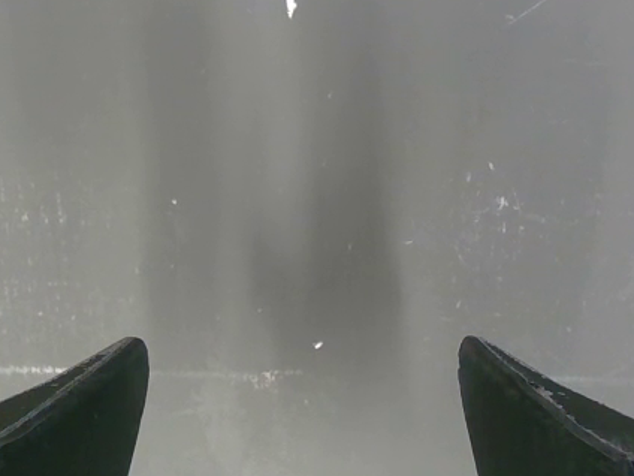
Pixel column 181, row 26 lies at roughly 18.0 centimeters from the camera.
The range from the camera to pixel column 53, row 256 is 19.2 centimeters.
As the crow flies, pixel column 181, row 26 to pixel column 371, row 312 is 10.7 centimeters.
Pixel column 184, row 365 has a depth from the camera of 19.7 centimeters.
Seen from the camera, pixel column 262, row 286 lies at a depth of 19.2 centimeters.
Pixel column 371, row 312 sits 19.3 centimeters from the camera.
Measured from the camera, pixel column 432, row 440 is 19.9 centimeters away.
